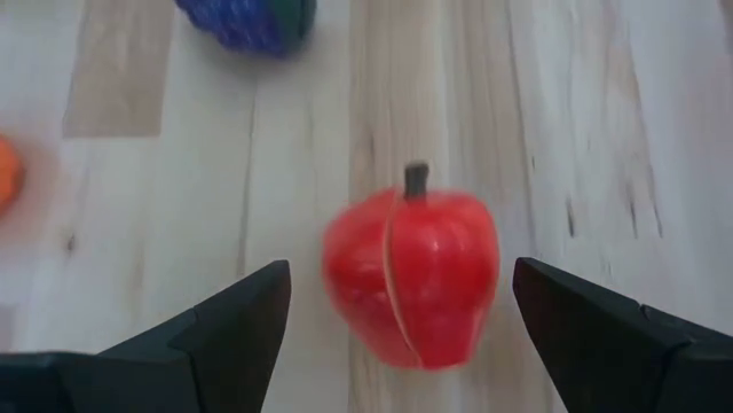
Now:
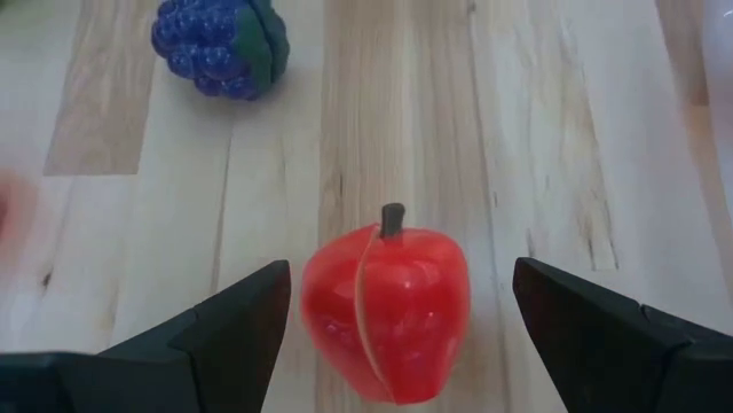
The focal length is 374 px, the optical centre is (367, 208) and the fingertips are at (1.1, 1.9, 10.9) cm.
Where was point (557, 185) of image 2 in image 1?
[598, 145]
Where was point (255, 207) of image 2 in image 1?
[284, 170]
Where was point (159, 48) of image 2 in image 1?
[181, 2]
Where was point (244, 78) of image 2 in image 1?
[271, 33]
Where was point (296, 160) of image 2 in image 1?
[324, 120]
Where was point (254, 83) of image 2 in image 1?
[281, 37]
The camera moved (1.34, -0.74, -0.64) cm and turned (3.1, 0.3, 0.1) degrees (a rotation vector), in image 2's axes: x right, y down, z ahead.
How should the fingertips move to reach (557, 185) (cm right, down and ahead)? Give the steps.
In image 1: (598, 145)
Lens distortion: small
Without the rotation = (598, 145) rotated by (-3.1, -0.3, -0.1) degrees = (593, 165)
Shift in x = 593 - 557 = 36 px
Pixels from centre = 593 - 367 = 226 px
Depth = (focal length · move right - pixels from centre · move ahead) / shift = (374 · 1.34 - 226 · (-0.64)) / 36 = (501.16 - (-144.64)) / 36 = 645.8 / 36 = 17.9 cm
Right of the camera = (x - centre x) · depth / focal length = (557 - 367) · 17.9 / 374 = 9.1 cm
Down from the camera = (y - centre y) · depth / focal length = (185 - 208) · 17.9 / 374 = -1.1 cm
Offset = (right, down, depth) - fingertips = (9.1, -1.1, 17.9) - (1.1, 1.9, 10.9) = (8.0, -3.0, 7.0) cm
Between the fingers? no
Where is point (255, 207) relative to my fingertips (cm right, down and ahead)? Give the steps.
In image 1: (284, 170)
Lens distortion: small
Without the rotation = (284, 170) rotated by (-3.1, -0.3, -0.1) degrees = (282, 190)
Shift in x = 282 - 255 = 27 px
Pixels from centre = 282 - 367 = -85 px
Depth = (focal length · move right - pixels from centre · move ahead) / shift = (374 · 1.34 - (-85) · (-0.64)) / 27 = (501.16 - 54.4) / 27 = 446.76 / 27 = 16.5 cm
Right of the camera = (x - centre x) · depth / focal length = (255 - 367) · 16.5 / 374 = -4.9 cm
Down from the camera = (y - centre y) · depth / focal length = (207 - 208) · 16.5 / 374 = 0.0 cm
Offset = (right, down, depth) - fingertips = (-4.9, 0.0, 16.5) - (1.1, 1.9, 10.9) = (-6.0, -1.9, 5.6) cm
Between the fingers? no
